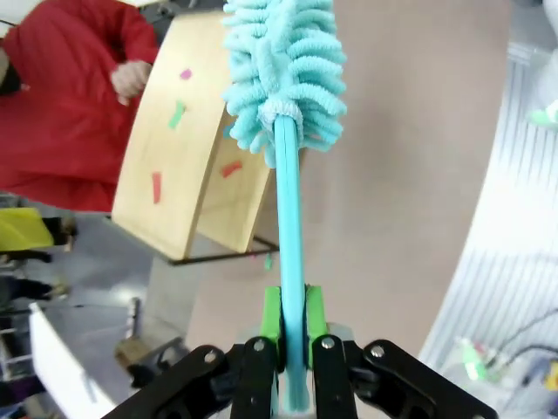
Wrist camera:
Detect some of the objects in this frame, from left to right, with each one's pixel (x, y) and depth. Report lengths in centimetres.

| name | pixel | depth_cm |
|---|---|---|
| white board | [78, 395] | 124.8 |
| red tape piece | [156, 177] | 48.1 |
| green tape piece | [180, 107] | 46.4 |
| light wooden shelf | [180, 175] | 45.8 |
| red tape piece | [228, 169] | 63.5 |
| green tape piece | [270, 326] | 11.8 |
| green tape piece | [316, 324] | 11.8 |

